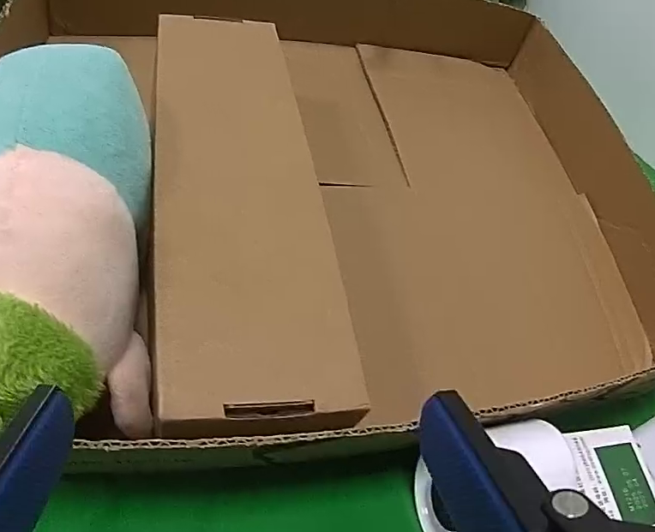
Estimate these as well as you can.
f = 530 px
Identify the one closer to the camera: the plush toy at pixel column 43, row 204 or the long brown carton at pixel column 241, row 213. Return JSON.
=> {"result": "plush toy"}
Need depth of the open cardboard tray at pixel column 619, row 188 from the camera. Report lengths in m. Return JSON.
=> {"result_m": 0.353}
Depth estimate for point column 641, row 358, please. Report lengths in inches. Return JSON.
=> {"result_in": 12.5}
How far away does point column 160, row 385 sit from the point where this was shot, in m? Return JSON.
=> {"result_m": 0.175}
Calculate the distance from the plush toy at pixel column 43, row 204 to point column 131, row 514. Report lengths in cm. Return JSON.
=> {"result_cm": 12.7}
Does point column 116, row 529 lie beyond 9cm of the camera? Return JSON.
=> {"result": true}
